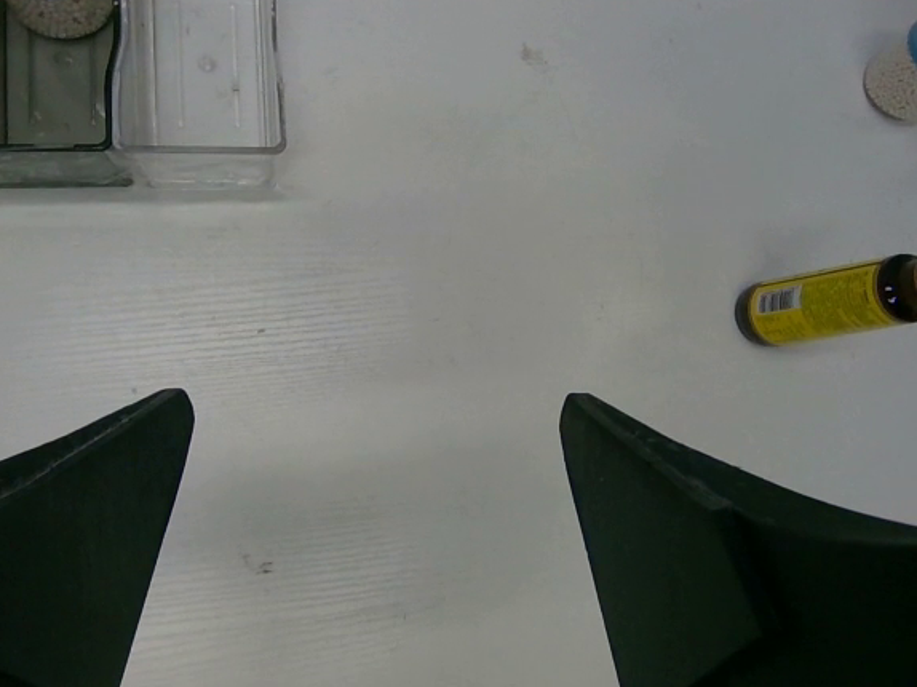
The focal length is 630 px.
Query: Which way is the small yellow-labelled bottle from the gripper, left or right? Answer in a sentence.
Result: Compared with the jaws, the small yellow-labelled bottle is off to the right.
